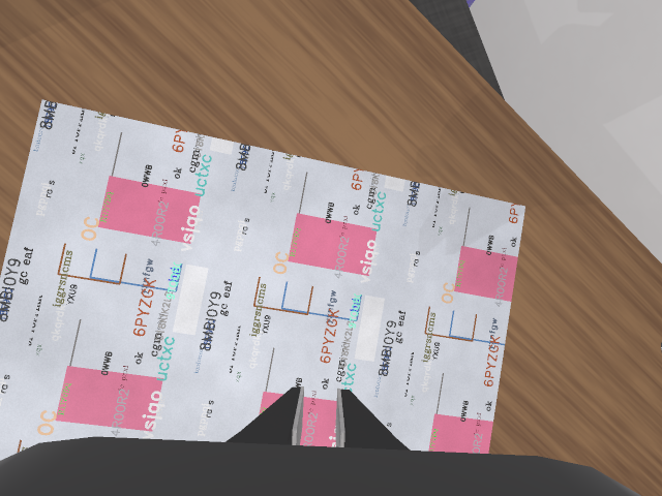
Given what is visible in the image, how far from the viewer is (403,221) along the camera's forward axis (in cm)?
21.8

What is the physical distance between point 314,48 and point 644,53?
448 mm

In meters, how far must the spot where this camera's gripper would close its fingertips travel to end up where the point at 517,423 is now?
0.176

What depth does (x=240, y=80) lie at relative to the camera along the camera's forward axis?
0.207 metres

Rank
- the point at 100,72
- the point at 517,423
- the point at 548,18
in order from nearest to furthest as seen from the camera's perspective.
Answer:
the point at 100,72, the point at 517,423, the point at 548,18

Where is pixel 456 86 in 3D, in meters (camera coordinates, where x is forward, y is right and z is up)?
(0.226, 0.082, 0.106)

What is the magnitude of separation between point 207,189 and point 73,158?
0.073 metres

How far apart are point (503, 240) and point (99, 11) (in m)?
0.279

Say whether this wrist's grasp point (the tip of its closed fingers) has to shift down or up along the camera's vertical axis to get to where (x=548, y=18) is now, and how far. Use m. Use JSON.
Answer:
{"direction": "up", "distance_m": 0.392}

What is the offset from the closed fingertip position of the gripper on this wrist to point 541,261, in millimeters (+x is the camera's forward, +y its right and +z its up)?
(115, 144, 45)

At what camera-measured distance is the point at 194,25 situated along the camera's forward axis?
205 mm

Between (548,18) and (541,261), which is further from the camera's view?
(548,18)

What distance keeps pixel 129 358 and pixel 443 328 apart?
0.610ft

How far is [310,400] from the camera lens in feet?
0.678

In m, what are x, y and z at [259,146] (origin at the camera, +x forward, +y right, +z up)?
(0.208, -0.043, 0.061)

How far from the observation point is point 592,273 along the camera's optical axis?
0.235 meters

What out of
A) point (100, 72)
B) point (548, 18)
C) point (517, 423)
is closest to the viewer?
point (100, 72)

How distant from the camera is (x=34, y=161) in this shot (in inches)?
7.50

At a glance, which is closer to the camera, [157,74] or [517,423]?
[157,74]

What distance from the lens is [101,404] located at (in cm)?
19.1

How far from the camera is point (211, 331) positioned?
0.657 feet

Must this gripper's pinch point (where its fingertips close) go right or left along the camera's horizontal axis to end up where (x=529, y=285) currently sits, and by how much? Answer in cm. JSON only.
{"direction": "right", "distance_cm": 13.5}

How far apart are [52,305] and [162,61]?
5.94 inches

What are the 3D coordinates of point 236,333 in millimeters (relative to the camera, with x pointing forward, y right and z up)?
(202, -55, -50)

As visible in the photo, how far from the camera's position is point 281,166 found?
0.209m

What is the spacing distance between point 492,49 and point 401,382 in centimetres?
65.5
